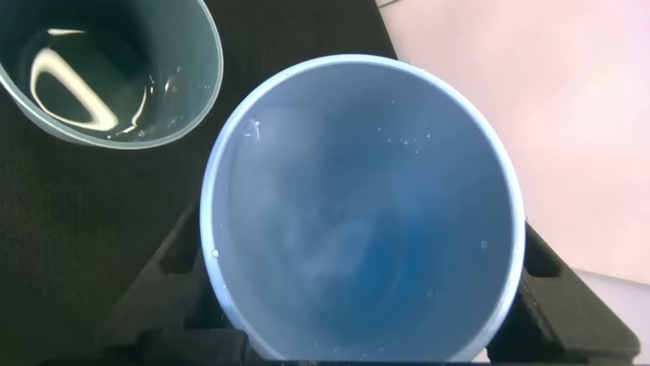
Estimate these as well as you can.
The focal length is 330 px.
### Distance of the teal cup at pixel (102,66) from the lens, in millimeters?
184 millimeters.

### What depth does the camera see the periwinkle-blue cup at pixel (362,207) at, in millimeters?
124 millimeters.

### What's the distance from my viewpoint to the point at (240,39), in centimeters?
24.9 centimeters.

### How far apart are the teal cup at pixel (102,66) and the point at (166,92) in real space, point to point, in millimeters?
41 millimeters.

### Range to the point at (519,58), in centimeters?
32.2 centimeters.

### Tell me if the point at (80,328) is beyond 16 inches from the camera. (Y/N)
N.

